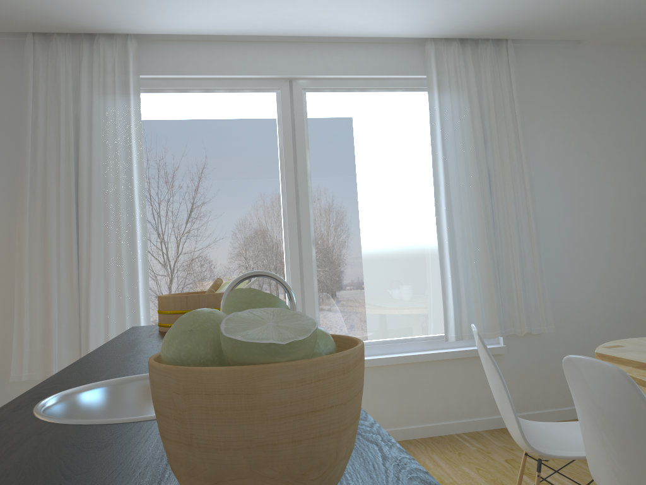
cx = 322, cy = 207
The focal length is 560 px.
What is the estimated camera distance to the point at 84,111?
11.4 feet

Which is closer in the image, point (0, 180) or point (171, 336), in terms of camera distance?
point (171, 336)

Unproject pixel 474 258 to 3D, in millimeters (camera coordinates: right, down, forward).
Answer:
(1020, 347, 3771)

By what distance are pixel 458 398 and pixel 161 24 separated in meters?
3.09

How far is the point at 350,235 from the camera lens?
3847 millimetres

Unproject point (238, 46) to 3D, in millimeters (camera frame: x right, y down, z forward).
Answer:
(-568, -1083, 3763)

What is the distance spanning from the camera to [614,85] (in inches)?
167

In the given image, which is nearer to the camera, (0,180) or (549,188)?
(0,180)

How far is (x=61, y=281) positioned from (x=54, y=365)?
478mm

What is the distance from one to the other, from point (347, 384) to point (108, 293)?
316 centimetres

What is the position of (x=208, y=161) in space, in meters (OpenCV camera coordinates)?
(-0.77, -0.31, 3.73)

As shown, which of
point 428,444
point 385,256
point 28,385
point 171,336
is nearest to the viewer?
point 171,336

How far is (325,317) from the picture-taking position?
12.3 feet

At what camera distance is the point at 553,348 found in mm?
3917

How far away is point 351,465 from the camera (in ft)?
1.98

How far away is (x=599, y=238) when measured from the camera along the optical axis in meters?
4.08

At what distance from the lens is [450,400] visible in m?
3.75

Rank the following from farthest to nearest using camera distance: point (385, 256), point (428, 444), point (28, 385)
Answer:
point (385, 256)
point (428, 444)
point (28, 385)

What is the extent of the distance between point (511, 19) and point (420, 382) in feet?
8.13

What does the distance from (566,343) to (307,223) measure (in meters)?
2.02

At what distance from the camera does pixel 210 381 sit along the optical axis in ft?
1.46

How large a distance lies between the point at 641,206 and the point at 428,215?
1.64m
